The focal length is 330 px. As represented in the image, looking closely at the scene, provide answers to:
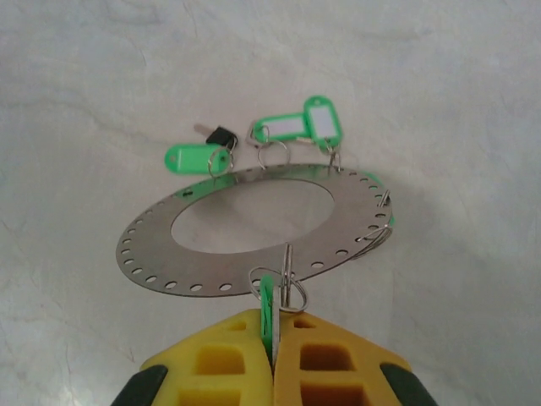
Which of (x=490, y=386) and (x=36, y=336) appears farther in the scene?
(x=36, y=336)

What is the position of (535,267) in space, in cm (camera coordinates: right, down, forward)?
(15.7, 3.7, 19.2)

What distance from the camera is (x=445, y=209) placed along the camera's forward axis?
21.2 centimetres

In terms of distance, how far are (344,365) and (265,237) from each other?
0.499 feet

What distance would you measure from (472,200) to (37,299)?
0.29 m

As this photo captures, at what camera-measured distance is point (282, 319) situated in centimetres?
8.1

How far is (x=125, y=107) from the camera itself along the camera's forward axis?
28.0 cm

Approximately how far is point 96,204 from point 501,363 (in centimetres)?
27.4

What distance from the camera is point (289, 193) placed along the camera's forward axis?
230mm

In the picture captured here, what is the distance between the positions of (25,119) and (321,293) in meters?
0.29

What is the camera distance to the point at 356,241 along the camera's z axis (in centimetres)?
15.7

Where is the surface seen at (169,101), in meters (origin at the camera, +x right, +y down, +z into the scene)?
(-0.081, -0.086, 0.277)

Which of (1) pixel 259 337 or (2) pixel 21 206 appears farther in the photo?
(2) pixel 21 206

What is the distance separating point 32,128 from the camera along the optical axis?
0.28 m

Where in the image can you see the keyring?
(153, 249)

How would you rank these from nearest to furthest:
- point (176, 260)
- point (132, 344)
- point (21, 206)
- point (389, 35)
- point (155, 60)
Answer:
point (176, 260) < point (132, 344) < point (21, 206) < point (389, 35) < point (155, 60)

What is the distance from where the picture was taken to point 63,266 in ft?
0.75

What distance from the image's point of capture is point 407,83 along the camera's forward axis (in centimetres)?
25.5
